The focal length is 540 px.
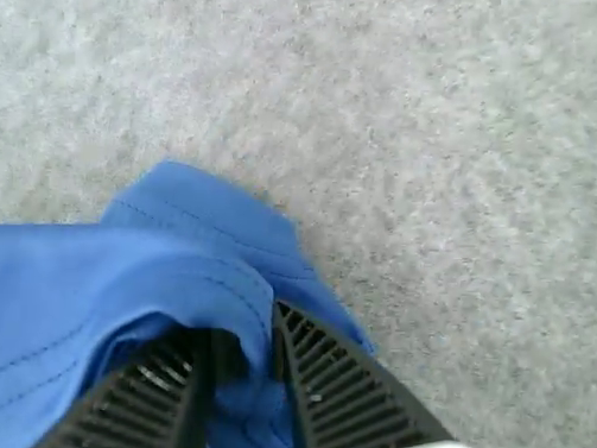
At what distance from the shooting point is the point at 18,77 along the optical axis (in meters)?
0.21

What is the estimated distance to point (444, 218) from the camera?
8.20 inches

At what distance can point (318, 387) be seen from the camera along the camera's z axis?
0.314ft

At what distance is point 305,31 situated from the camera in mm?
232

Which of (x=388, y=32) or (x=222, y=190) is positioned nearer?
(x=222, y=190)

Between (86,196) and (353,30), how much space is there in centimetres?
13.1

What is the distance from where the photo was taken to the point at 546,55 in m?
0.24

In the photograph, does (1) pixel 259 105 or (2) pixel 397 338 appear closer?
(2) pixel 397 338

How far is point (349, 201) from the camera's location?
20.8 cm

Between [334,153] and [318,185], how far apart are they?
1.5 cm

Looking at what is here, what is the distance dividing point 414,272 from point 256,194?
0.07 m

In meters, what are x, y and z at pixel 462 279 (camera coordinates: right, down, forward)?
(0.060, 0.020, 0.201)

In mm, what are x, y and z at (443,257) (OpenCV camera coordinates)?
(54, 12, 203)

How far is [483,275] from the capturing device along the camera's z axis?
20.2 centimetres

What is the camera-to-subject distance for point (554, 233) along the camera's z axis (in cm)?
21.0

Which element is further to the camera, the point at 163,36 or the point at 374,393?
the point at 163,36

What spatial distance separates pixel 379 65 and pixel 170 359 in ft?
0.55

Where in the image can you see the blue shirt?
[42,278]
